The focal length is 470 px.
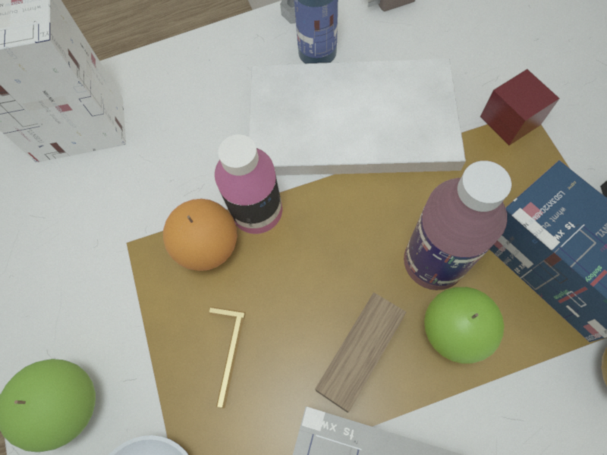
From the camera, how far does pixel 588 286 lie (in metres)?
0.36

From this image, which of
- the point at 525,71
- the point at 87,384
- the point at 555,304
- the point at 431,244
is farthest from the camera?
the point at 525,71

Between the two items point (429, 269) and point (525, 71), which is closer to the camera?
point (429, 269)

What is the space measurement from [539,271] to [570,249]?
1.59 inches

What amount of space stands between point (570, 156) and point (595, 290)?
0.588 feet

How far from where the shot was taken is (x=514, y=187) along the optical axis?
0.47m

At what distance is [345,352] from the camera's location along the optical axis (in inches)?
15.15

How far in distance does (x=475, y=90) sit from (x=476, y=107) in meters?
0.02

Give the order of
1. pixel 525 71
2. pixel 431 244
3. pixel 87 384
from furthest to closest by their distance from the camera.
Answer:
pixel 525 71 > pixel 87 384 > pixel 431 244

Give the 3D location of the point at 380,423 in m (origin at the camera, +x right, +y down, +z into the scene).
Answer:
(0.064, 0.164, 0.396)

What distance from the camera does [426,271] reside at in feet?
1.32

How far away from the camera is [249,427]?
0.40 meters

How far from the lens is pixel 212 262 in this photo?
41.7cm

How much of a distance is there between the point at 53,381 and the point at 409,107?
1.334 ft

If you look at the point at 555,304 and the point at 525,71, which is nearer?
the point at 555,304

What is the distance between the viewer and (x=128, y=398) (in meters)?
0.41

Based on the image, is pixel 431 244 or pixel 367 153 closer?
pixel 431 244

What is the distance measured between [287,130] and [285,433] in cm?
28.7

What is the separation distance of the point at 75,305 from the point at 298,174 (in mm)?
249

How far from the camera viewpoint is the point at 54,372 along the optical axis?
0.37 metres

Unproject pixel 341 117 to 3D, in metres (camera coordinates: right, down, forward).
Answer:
(0.039, -0.113, 0.489)

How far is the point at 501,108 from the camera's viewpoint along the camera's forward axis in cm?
46.8

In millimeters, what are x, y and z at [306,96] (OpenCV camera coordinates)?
(3, -138, 501)
